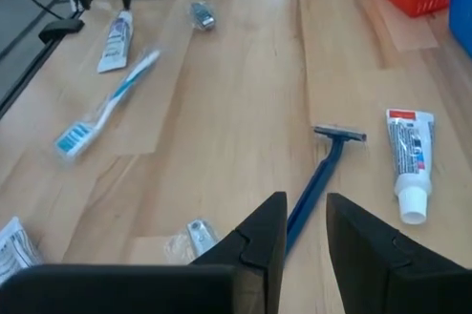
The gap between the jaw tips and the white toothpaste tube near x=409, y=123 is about 16.5 centimeters.
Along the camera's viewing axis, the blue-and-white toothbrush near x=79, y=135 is 27.9 centimeters out.
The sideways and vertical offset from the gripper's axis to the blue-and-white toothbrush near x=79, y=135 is 19.4 centimeters left and 2.8 centimeters down.
